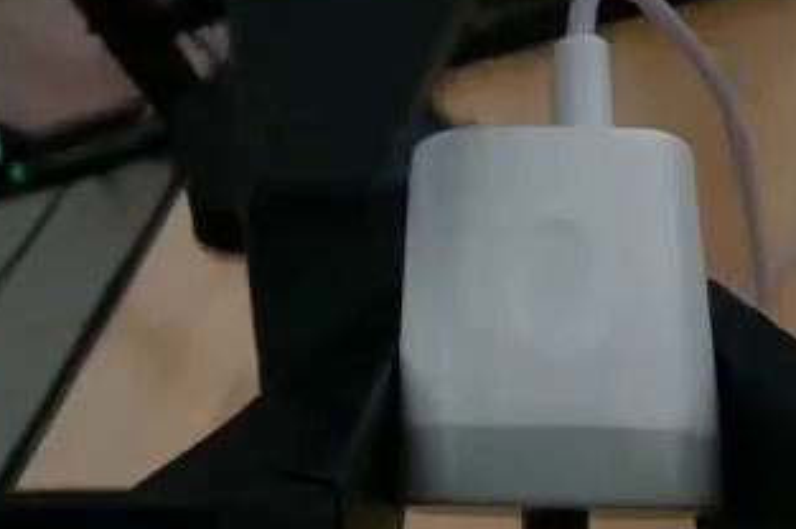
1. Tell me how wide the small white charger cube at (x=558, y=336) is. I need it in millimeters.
About 30 mm.
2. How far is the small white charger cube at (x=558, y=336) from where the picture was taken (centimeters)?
Close to 7.9 cm.
